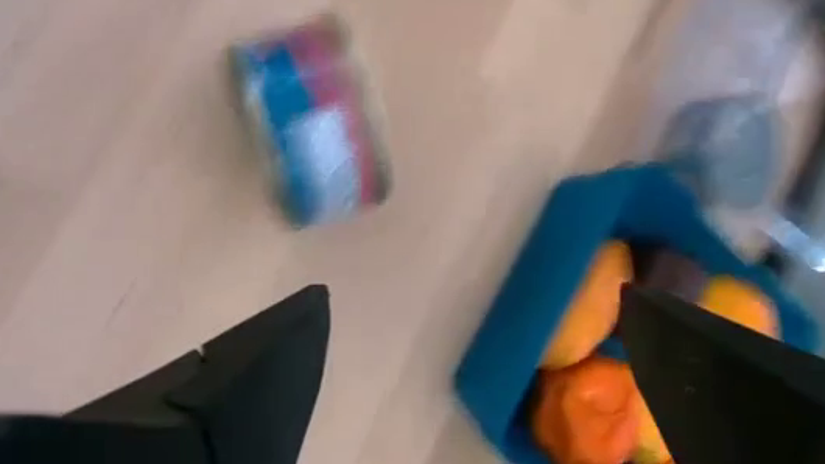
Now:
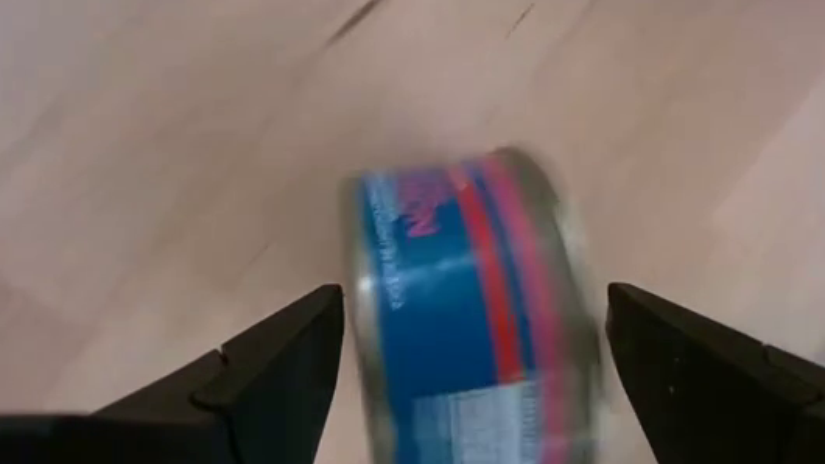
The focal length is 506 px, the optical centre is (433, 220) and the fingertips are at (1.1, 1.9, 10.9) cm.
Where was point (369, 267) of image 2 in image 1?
[254, 78]
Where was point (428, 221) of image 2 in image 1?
[280, 57]
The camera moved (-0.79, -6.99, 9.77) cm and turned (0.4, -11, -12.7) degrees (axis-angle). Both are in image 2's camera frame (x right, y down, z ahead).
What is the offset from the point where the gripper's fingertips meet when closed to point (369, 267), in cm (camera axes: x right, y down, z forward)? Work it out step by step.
In image 1: (254, 78)
Lens distortion: small
Without the rotation = (254, 78) rotated by (-0.4, 11, 12.7) degrees = (390, 64)
Shift in y = 64 − 267 = -203 px
Pixels from centre = 64 − 220 = -156 px
Depth = (focal length × move down − pixels from centre × move ahead) / shift = (506 × (-6.99) − (-156) × 9.77) / (-203) = (-3536.94 − (-1524.12)) / (-203) = -2012.82 / (-203) = 9.9 cm
Right of the camera = (x − centre x) × depth / focal length = (369 − 433) × 9.9 / 506 = -1.3 cm
Down from the camera = (y − centre y) × depth / focal length = (267 − 220) × 9.9 / 506 = 0.9 cm
Offset = (right, down, depth) − fingertips = (-1.3, 0.9, 9.9) − (1.1, 1.9, 10.9) = (-2.4, -1.0, -1.0) cm
Between the fingers? maybe
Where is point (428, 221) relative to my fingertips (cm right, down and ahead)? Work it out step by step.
In image 1: (280, 57)
Lens distortion: small
Without the rotation = (280, 57) rotated by (-0.4, 11, 12.7) degrees = (418, 48)
Shift in y = 48 − 221 = -173 px
Pixels from centre = 48 − 220 = -172 px
Depth = (focal length × move down − pixels from centre × move ahead) / shift = (506 × (-6.99) − (-172) × 9.77) / (-173) = (-3536.94 − (-1680.44)) / (-173) = -1856.5 / (-173) = 10.7 cm
Right of the camera = (x − centre x) × depth / focal length = (428 − 433) × 10.7 / 506 = -0.1 cm
Down from the camera = (y − centre y) × depth / focal length = (221 − 220) × 10.7 / 506 = 0.0 cm
Offset = (right, down, depth) − fingertips = (-0.1, 0.0, 10.7) − (1.1, 1.9, 10.9) = (-1.2, -1.9, -0.2) cm
Between the fingers? maybe
